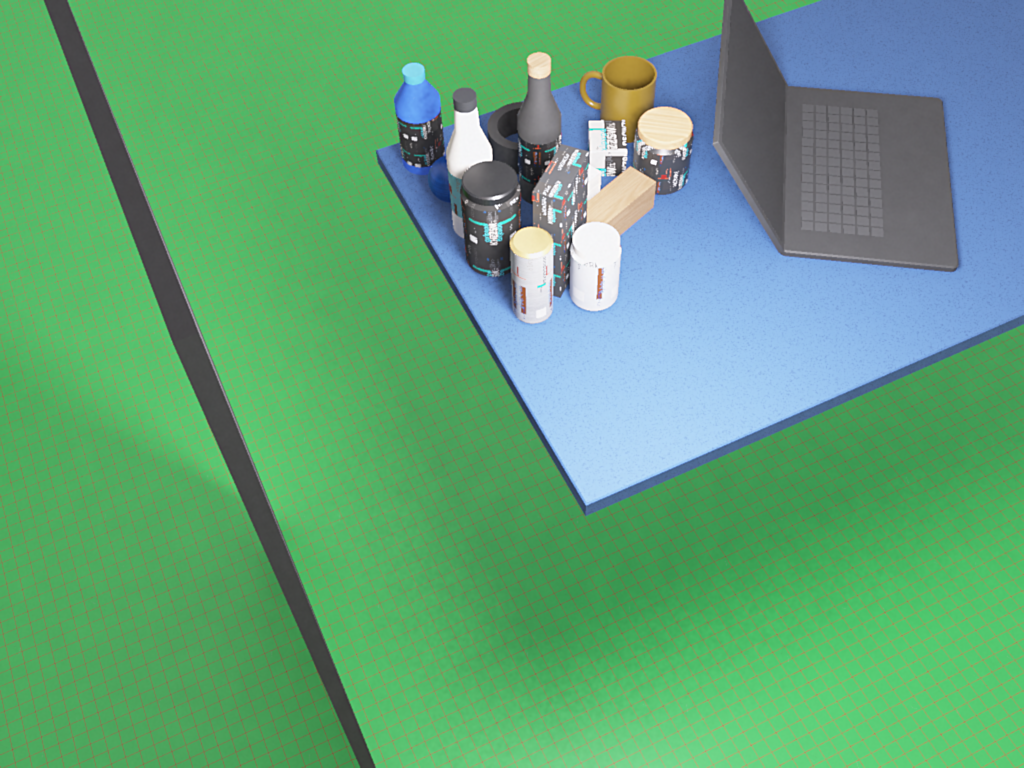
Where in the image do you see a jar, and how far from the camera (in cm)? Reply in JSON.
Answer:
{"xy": [594, 266], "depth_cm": 141.6}

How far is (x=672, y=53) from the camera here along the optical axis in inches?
70.89

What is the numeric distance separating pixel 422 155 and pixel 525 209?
170mm

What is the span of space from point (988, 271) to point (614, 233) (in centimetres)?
52.2

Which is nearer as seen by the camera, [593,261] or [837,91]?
[593,261]

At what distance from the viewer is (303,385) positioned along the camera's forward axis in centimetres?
252.9

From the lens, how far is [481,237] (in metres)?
1.465

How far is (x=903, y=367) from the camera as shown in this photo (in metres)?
1.427

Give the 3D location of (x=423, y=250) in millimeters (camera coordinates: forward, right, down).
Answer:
(2761, -218, -329)

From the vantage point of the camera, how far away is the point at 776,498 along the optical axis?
2.325 m

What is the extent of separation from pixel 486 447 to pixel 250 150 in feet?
3.762

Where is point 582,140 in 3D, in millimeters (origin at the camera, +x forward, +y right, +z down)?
(1687, 106, -366)

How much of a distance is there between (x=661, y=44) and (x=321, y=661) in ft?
7.845

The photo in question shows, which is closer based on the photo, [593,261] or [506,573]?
[593,261]

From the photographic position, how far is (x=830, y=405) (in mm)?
1415

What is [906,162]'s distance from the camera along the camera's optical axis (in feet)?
5.325

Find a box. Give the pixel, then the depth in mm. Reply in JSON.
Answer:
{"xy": [607, 147], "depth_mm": 1606}

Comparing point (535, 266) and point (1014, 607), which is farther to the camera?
point (1014, 607)

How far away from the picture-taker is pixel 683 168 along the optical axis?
158.0cm
